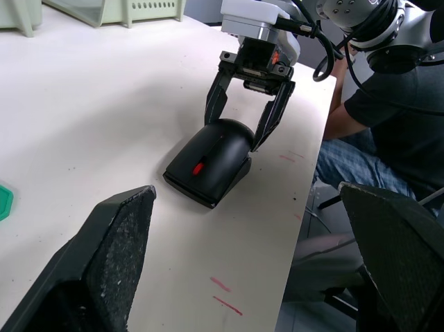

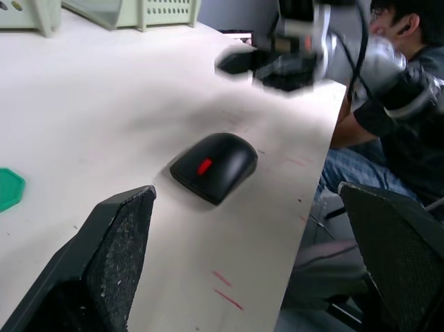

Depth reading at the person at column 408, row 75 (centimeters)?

32.8

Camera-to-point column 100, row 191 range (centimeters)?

21.4

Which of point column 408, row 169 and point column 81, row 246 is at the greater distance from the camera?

point column 408, row 169

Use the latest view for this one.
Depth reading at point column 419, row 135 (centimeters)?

37.3

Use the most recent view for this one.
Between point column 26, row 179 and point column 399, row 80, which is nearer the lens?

point column 26, row 179

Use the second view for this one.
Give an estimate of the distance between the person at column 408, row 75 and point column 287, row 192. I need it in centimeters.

21.5

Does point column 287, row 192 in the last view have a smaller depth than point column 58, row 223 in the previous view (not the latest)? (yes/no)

No.

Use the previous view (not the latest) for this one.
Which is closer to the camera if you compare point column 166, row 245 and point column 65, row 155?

point column 166, row 245

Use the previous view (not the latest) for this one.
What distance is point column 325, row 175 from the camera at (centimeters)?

93.7

